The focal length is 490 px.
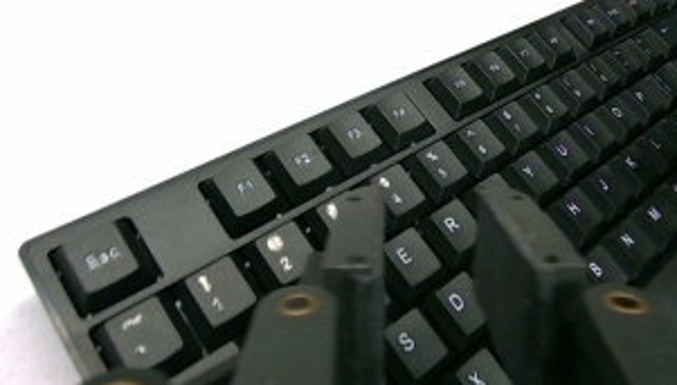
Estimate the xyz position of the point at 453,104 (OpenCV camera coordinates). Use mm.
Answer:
(41, -31, 168)

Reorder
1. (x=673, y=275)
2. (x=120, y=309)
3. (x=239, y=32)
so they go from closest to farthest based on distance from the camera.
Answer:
(x=120, y=309)
(x=673, y=275)
(x=239, y=32)

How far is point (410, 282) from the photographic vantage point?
133mm

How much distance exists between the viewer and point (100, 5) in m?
0.190

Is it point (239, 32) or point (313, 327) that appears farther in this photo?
point (239, 32)

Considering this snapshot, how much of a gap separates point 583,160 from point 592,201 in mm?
15

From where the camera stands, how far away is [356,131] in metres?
0.152

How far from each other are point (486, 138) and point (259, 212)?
3.14 inches

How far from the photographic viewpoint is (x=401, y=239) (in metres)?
0.138

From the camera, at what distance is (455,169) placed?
153 mm

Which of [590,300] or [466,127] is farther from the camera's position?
[466,127]

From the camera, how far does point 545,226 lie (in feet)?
0.274

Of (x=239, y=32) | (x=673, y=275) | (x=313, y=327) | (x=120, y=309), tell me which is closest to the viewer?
(x=313, y=327)

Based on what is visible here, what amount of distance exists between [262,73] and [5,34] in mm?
84

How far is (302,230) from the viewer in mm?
137

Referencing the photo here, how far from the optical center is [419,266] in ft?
0.444

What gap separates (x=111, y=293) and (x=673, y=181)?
0.189 m

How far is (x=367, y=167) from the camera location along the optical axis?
0.500ft

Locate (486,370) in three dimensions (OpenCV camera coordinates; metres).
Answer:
(0.039, 0.047, 0.125)

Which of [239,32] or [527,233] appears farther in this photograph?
[239,32]

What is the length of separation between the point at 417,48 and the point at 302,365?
0.178 m

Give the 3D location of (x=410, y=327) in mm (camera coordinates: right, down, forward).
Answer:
(19, 35, 127)

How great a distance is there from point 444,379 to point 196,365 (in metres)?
0.061
